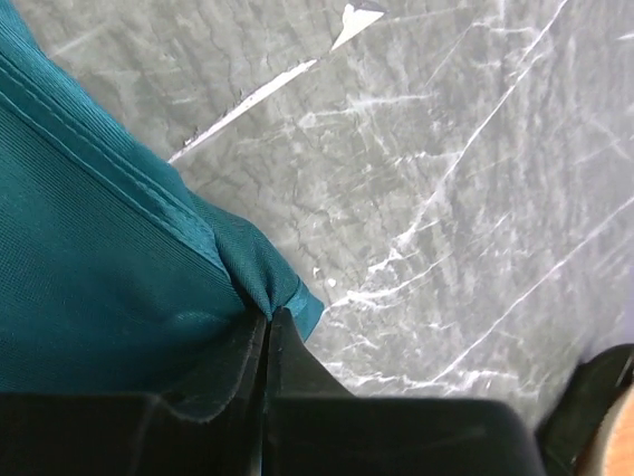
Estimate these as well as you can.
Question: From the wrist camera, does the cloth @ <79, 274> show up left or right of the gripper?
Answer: left

